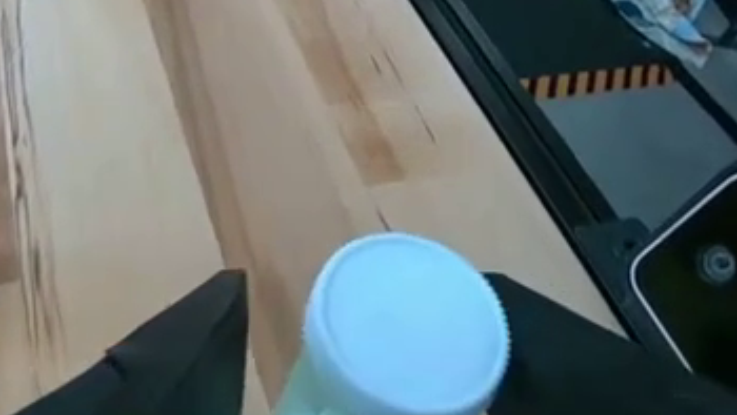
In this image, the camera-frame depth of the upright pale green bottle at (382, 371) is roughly 0.08 meters.
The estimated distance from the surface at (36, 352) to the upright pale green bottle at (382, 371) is 0.08 meters.
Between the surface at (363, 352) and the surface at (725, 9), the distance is 2.35 meters.
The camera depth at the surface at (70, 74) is 0.18 meters.
